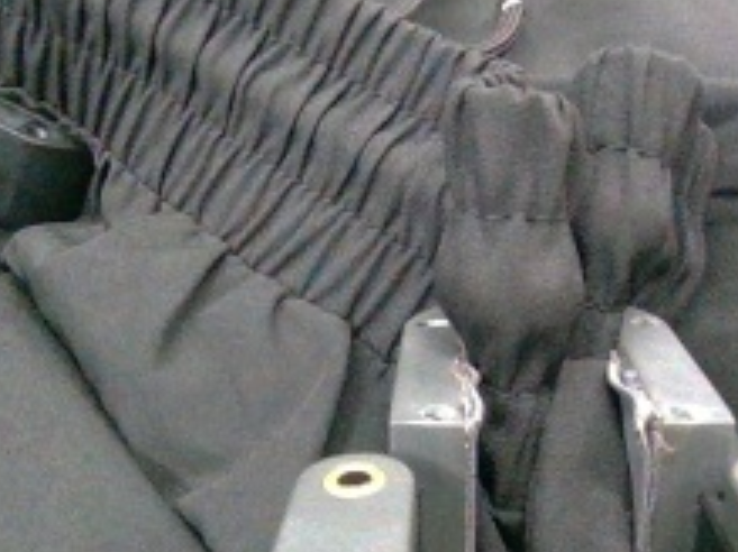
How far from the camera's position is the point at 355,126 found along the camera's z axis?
0.150 meters

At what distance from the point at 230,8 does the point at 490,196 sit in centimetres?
10.0

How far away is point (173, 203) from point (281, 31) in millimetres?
46

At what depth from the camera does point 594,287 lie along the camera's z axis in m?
0.105

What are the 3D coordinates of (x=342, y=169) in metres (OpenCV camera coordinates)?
(-0.005, -0.021, 0.149)

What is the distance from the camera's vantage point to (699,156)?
11.3cm

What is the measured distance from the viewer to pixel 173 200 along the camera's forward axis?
17.6 centimetres

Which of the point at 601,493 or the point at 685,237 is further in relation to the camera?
the point at 685,237

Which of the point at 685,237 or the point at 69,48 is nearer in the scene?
the point at 685,237

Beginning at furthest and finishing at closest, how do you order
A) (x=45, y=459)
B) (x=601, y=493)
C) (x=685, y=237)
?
1. (x=45, y=459)
2. (x=685, y=237)
3. (x=601, y=493)

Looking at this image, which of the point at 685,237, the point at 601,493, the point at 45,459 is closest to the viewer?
the point at 601,493

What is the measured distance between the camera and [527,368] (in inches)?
3.63

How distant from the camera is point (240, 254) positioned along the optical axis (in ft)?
0.549

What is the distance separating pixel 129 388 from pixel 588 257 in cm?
9.7

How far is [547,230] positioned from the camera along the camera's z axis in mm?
90

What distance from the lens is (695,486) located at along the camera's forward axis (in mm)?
72

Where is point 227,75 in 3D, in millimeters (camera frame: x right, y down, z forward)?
(-29, -42, 161)

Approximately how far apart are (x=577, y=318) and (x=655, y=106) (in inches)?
1.31

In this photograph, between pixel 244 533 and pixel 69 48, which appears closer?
pixel 244 533

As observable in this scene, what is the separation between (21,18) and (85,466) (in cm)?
10.6

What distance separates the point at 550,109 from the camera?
0.087m

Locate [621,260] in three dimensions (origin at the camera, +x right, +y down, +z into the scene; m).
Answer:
(0.036, -0.002, 0.102)

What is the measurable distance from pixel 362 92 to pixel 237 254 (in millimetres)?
45
